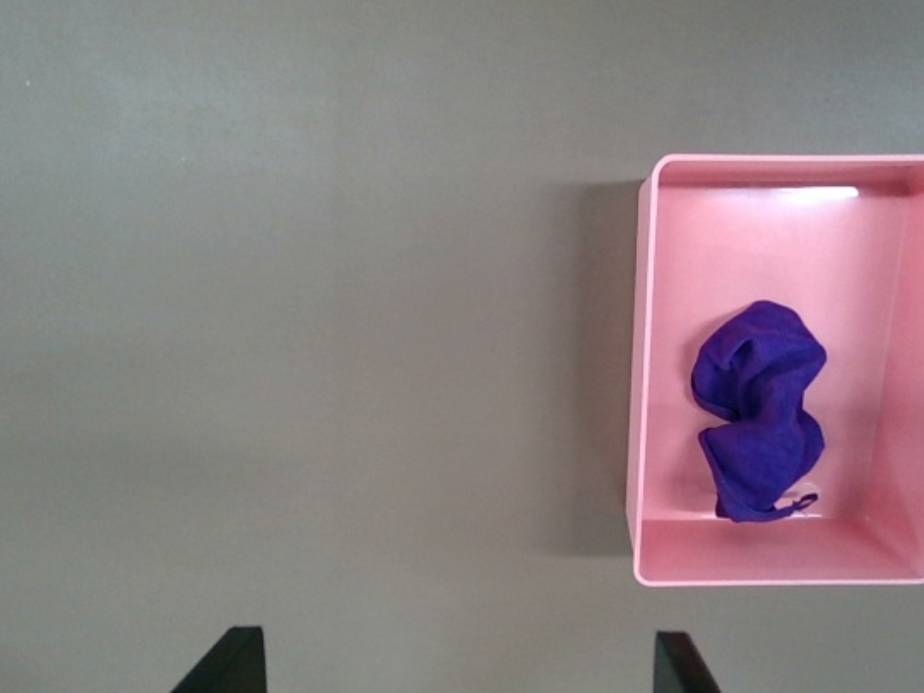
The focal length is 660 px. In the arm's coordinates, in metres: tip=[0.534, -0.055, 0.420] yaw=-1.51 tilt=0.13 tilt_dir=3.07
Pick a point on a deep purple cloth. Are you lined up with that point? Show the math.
Deep purple cloth: at (755, 368)
Going straight down, the gripper lands at: (501, 357)
Error right in the picture ≈ 0.205 m
Error up in the picture ≈ -0.003 m
Picture right, in the arm's axes = (cos(yaw), sin(yaw)) = (cos(-1.51), sin(-1.51)) = (0.061, -0.998)
Picture up, in the arm's axes = (-sin(yaw), cos(yaw)) = (0.998, 0.061)
Move = error right × picture right + error up × picture up = 0.205 × (0.061, -0.998) + (-0.003) × (0.998, 0.061) = (0.010, -0.205) m
Target = tip + move = (0.534, -0.055) + (0.010, -0.205) = (0.544, -0.260) m
Distance to move = √(0.010² + (-0.205)²) = 0.205 m
Lined up (within 0.02 m)? 0.205 ≥ 0.02, so no
